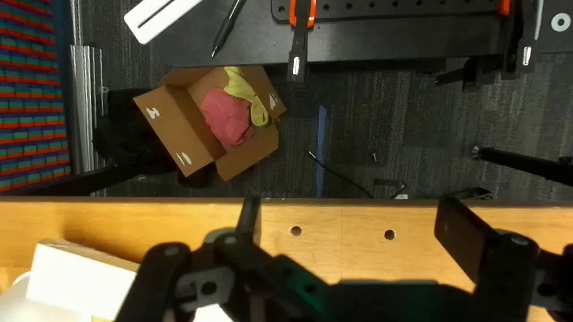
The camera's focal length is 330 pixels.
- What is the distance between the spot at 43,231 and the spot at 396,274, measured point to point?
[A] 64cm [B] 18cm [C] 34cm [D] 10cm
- [C] 34cm
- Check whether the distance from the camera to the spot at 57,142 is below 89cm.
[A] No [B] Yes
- [A] No
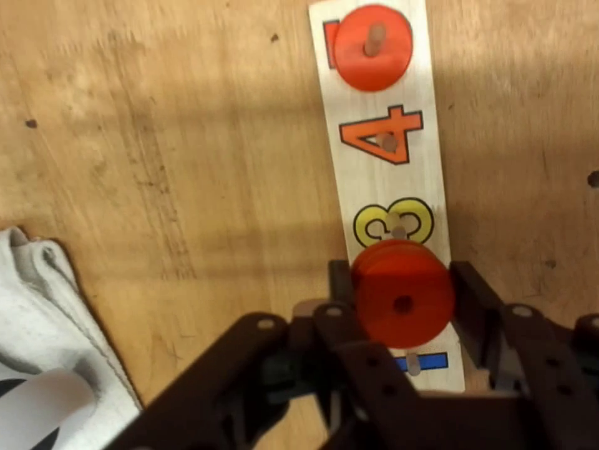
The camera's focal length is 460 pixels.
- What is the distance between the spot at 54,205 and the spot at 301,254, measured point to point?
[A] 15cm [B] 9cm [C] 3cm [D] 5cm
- [A] 15cm
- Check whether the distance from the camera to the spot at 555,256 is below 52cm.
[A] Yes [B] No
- [A] Yes
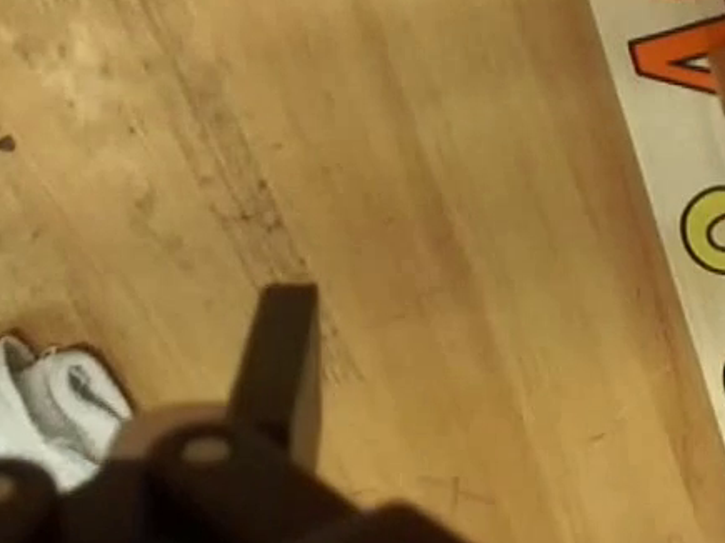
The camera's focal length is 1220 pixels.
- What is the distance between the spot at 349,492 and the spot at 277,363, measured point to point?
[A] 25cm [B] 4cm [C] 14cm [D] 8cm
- [A] 25cm
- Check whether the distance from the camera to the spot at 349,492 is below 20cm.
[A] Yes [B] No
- [B] No
